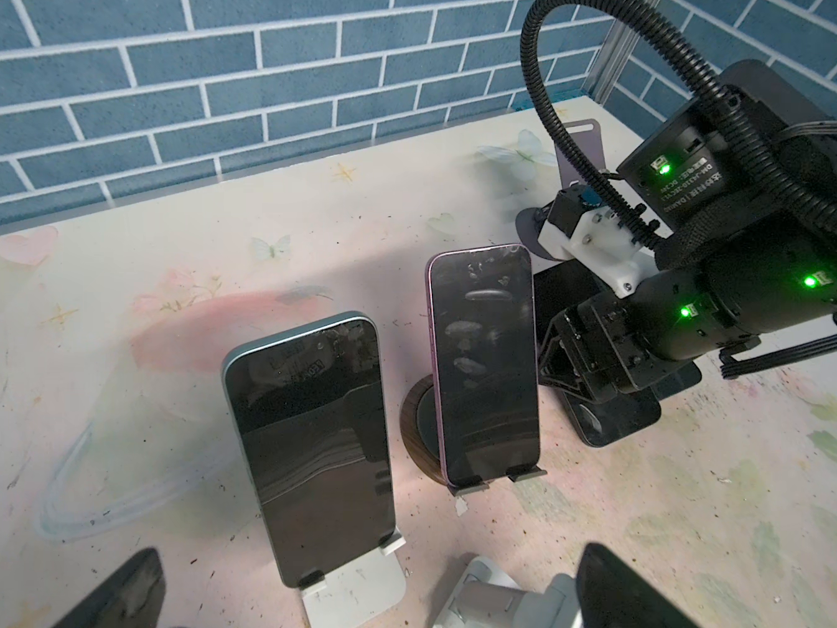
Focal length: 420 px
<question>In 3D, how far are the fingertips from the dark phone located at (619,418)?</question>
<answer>13.5 in.</answer>
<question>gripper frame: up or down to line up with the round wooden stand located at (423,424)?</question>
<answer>Down.</answer>
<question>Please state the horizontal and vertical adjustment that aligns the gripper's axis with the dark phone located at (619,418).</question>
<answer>Right by 8.5 in / down by 5.9 in.</answer>
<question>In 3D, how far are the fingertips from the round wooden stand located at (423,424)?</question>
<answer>9.5 in.</answer>
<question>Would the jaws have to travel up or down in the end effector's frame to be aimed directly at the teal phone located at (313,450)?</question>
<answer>Down.</answer>
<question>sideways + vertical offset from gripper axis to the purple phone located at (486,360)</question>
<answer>Right by 3.0 in / down by 2.3 in.</answer>
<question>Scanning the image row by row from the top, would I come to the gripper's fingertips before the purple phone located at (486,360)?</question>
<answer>No.</answer>
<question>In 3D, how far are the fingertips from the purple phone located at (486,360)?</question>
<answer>7.5 in.</answer>
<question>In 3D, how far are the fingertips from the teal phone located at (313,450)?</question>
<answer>4.3 in.</answer>
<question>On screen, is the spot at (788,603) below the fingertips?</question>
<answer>Yes.</answer>
